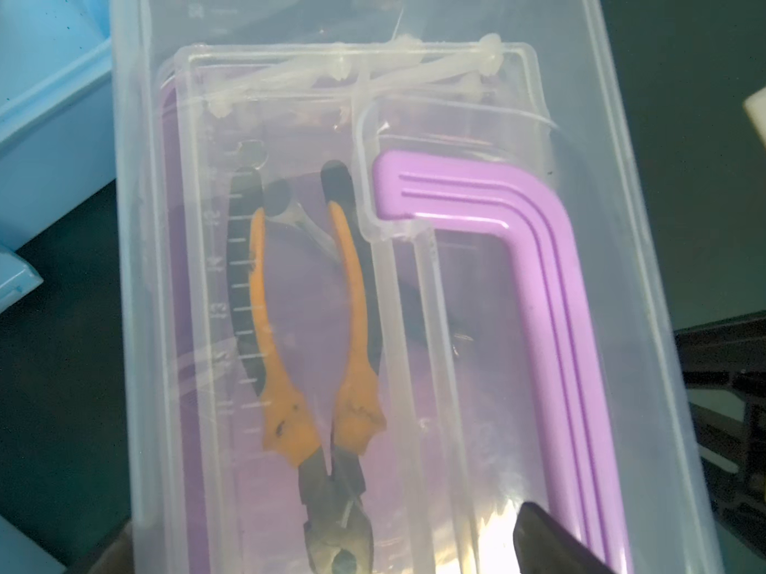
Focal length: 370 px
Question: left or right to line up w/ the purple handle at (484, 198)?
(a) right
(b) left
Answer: a

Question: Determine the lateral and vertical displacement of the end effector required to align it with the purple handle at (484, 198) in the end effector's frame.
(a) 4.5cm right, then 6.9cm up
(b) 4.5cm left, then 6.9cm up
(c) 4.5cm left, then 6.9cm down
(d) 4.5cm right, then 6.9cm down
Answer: a

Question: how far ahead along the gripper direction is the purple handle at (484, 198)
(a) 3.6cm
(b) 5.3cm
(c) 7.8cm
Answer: b

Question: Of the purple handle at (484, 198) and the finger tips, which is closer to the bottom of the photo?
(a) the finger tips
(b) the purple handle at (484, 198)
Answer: a

